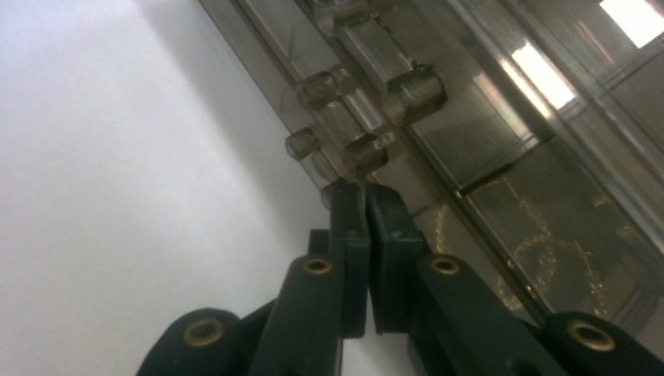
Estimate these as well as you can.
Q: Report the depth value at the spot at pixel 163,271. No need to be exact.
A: 131 mm
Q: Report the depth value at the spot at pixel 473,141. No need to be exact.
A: 76 mm
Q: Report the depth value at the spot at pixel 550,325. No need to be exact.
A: 55 mm
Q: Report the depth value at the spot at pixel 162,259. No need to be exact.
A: 132 mm
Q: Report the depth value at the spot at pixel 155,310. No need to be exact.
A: 126 mm
